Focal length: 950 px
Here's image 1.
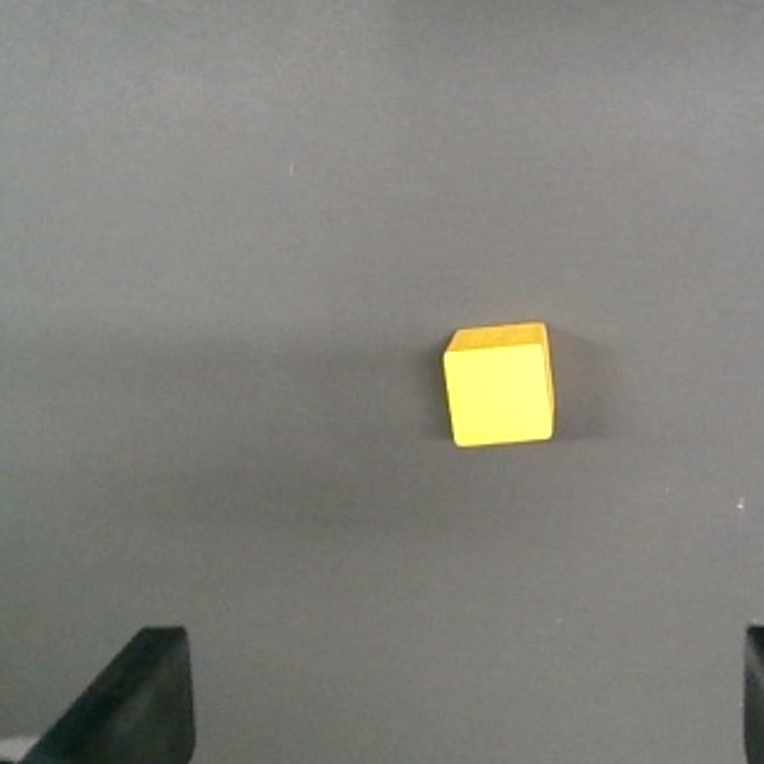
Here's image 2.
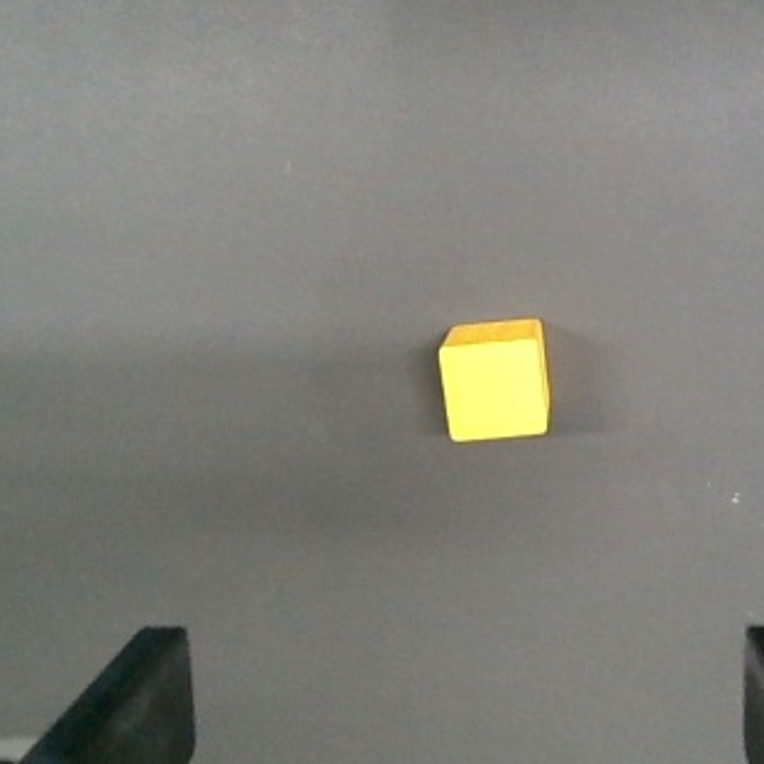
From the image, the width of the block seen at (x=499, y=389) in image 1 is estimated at 6 cm.
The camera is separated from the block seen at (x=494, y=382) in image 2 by 48 cm.
